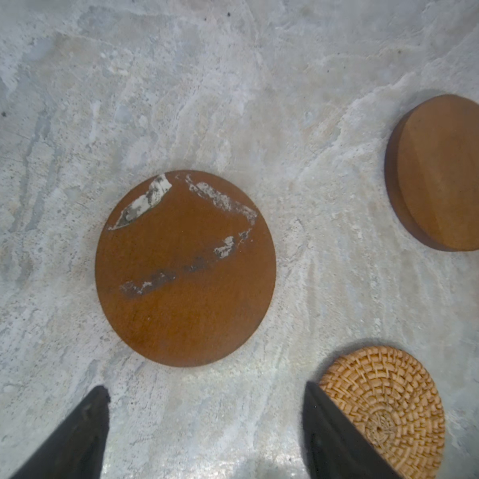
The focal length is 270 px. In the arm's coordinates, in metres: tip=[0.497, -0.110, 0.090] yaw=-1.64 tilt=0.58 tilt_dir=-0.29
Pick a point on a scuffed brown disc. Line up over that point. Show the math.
Scuffed brown disc: at (185, 255)
Where the gripper would land: (182, 350)
Error right in the picture ≈ 0.001 m
Error up in the picture ≈ 0.052 m
Picture right, in the arm's axes = (cos(yaw), sin(yaw)) = (cos(-1.64), sin(-1.64)) = (-0.069, -0.998)
Picture up, in the arm's axes = (-sin(yaw), cos(yaw)) = (0.998, -0.069)
Move = error right × picture right + error up × picture up = 0.001 × (-0.069, -0.998) + 0.052 × (0.998, -0.069) = (0.052, -0.005) m
Goal = tip + move = (0.497, -0.110) + (0.052, -0.005) = (0.549, -0.115) m
Length of the move = √(0.052² + (-0.005)²) = 0.052 m
Already lined up (within 0.02 m)? 0.052 ≥ 0.02, so no
